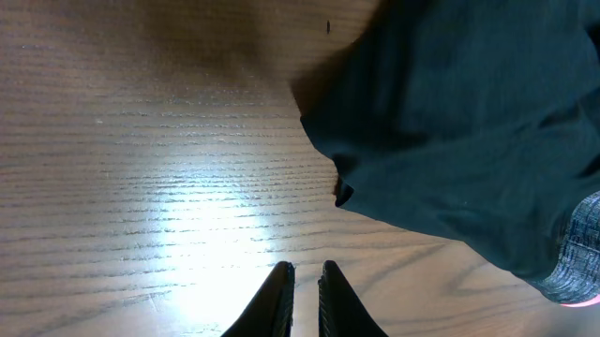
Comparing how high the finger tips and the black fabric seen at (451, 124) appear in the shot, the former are lower.
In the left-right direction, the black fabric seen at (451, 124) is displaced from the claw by 9.4 centimeters right.
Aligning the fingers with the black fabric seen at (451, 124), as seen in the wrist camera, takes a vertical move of 1.4 centimeters up.
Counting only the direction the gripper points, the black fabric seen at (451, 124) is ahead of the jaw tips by 11.2 centimeters.
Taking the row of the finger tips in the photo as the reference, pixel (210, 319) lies below it.
